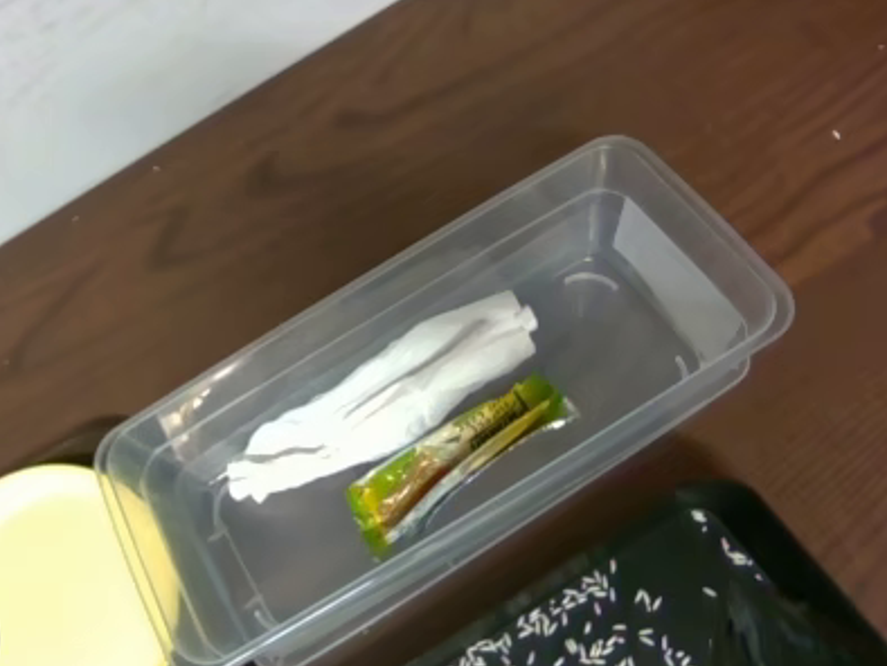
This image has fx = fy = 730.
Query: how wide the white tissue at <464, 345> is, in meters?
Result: Somewhere near 0.053 m.
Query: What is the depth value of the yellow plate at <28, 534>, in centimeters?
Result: The depth is 47.0 cm.
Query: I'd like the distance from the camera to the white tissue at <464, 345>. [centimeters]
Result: Looks like 42.3 cm.
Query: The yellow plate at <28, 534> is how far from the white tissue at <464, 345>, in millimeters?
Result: Somewhere around 303 mm.
